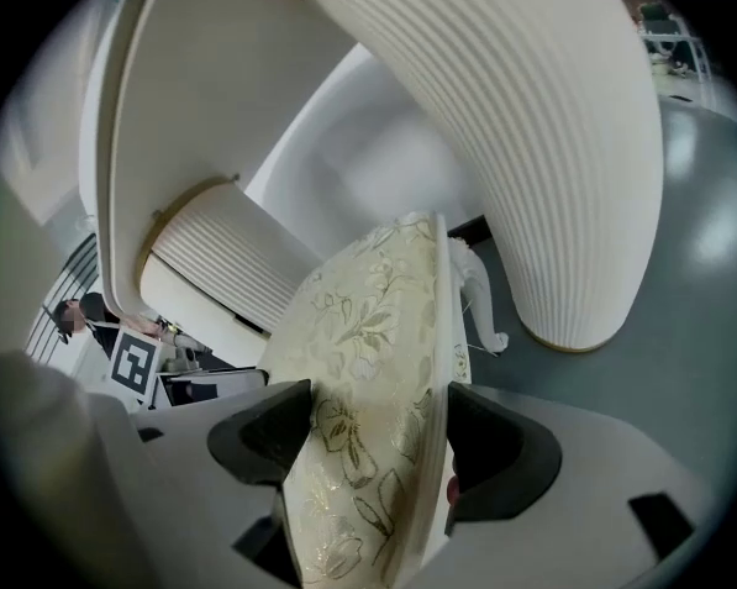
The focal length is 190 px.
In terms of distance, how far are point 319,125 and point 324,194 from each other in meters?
0.245

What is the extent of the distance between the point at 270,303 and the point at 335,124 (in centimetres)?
56.4

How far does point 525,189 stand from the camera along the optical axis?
13.9 centimetres

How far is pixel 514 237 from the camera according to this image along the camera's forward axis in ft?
0.673

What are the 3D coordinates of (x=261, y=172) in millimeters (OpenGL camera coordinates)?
(-436, 490, -615)

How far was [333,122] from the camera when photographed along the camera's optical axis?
1.490 ft

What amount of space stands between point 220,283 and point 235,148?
1.028ft

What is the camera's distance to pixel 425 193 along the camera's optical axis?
22.36 inches

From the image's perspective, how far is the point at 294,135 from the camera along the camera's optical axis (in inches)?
19.56

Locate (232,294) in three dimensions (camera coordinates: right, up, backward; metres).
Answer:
(-0.276, 0.000, -0.334)

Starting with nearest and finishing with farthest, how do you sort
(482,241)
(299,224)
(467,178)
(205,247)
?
1. (205,247)
2. (467,178)
3. (482,241)
4. (299,224)

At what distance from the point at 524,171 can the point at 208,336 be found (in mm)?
583

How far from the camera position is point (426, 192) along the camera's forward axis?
56.4cm

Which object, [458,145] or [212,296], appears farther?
[212,296]

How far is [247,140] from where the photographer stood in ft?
1.065

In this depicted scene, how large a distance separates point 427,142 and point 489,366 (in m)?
0.644

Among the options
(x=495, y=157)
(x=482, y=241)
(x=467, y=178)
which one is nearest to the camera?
(x=495, y=157)

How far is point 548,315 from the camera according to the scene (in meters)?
0.249

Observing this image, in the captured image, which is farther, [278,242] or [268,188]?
[268,188]

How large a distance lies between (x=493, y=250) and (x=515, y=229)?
0.469m

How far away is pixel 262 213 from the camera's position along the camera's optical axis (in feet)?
1.474

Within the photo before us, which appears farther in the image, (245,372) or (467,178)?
(467,178)

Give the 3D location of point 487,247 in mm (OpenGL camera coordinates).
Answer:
(434, 173, -602)
